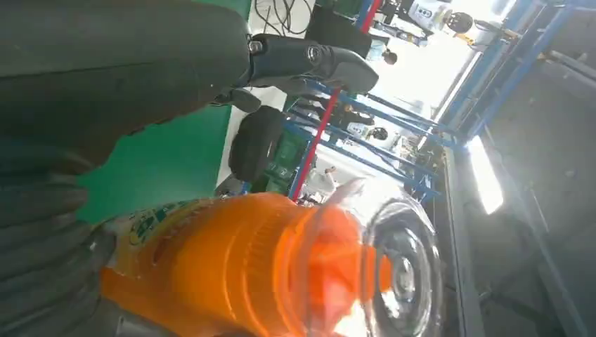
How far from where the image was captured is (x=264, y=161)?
1041mm

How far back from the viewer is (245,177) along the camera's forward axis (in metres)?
1.054

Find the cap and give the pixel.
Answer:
(393, 267)

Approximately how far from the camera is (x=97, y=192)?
0.446 metres
